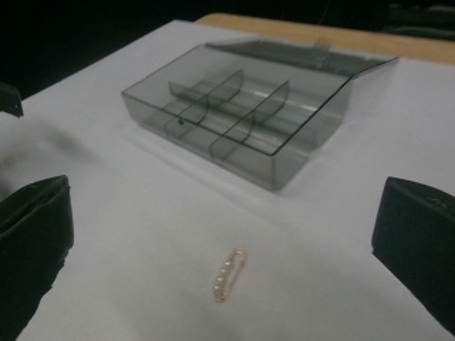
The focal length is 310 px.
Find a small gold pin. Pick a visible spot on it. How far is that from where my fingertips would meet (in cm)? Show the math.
Where the fingertips would meet: at (214, 188), depth ~ 11.2 cm
Small gold pin: at (229, 274), depth ~ 20.4 cm
Ahead = object depth - fingertip depth = 20.4 - 11.2 = 9.2 cm
Right of the fingertips ~ 1.7 cm
Down from the fingertips ~ 6.3 cm
Distance = sqrt(ahead**2 + right**2 + down**2) = sqrt(9.2**2 + 1.7**2 + 6.3**2) = 11.3 cm
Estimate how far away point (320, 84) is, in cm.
29.1
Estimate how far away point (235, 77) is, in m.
0.342
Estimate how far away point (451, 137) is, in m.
0.252
